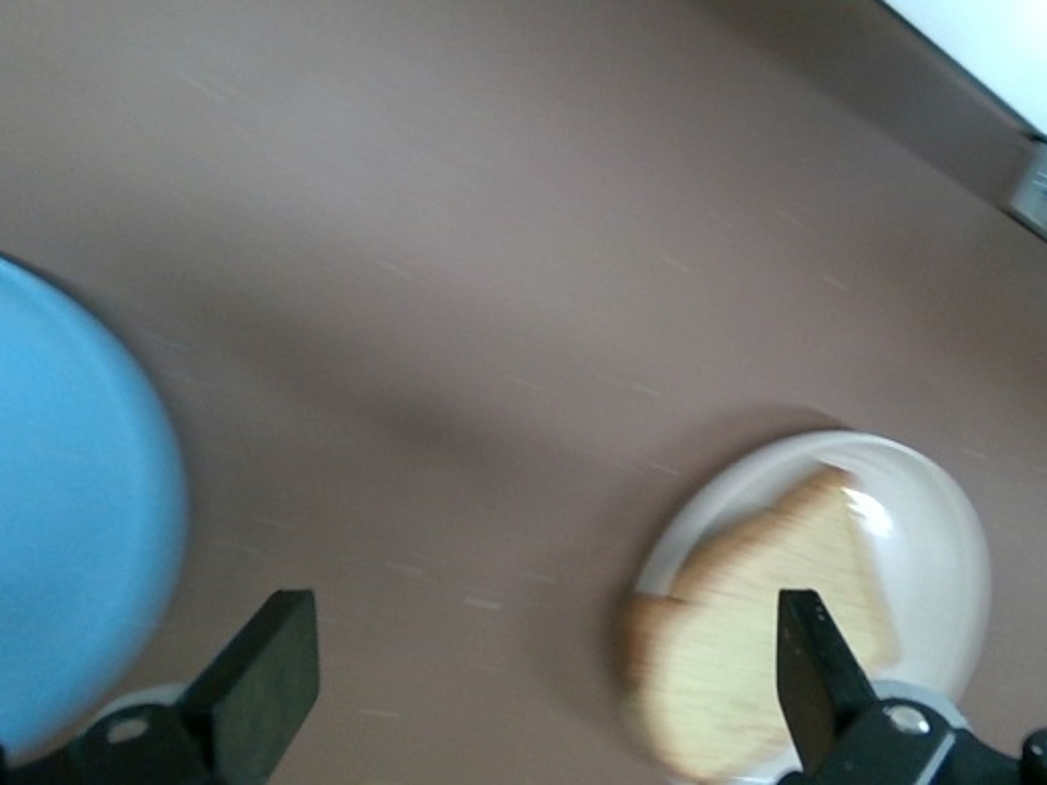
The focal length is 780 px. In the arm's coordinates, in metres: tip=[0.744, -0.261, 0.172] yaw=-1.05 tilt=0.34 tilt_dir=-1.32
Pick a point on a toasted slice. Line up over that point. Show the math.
Toasted slice: at (705, 705)
Spot straight below the gripper: (438, 387)
Error right in the image ≈ 0.113 m
Error up in the image ≈ -0.162 m
Image right, in the arm's axes = (cos(yaw), sin(yaw)) = (cos(-1.05), sin(-1.05)) = (0.498, -0.867)
Image up, in the arm's axes = (-sin(yaw), cos(yaw)) = (0.867, 0.498)
Move = error right × image right + error up × image up = 0.113 × (0.498, -0.867) + (-0.162) × (0.867, 0.498) = (-0.084, -0.179) m
Target = tip + move = (0.744, -0.261) + (-0.084, -0.179) = (0.660, -0.440) m
Length of the move = √((-0.084)² + (-0.179)²) = 0.198 m
Already lined up (within 0.02 m)? 0.198 ≥ 0.02, so no
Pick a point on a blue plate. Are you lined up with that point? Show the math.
Blue plate: at (65, 484)
Spot straight below the gripper: (438, 387)
Error right in the image ≈ -0.138 m
Error up in the image ≈ -0.019 m
Image right, in the arm's axes = (cos(yaw), sin(yaw)) = (cos(-1.05), sin(-1.05)) = (0.498, -0.867)
Image up, in the arm's axes = (-sin(yaw), cos(yaw)) = (0.867, 0.498)
Move = error right × image right + error up × image up = -0.138 × (0.498, -0.867) + (-0.019) × (0.867, 0.498) = (-0.085, 0.110) m
Target = tip + move = (0.744, -0.261) + (-0.085, 0.110) = (0.659, -0.151) m
Length of the move = √((-0.085)² + 0.110²) = 0.139 m
Lined up (within 0.02 m)? 0.139 ≥ 0.02, so no
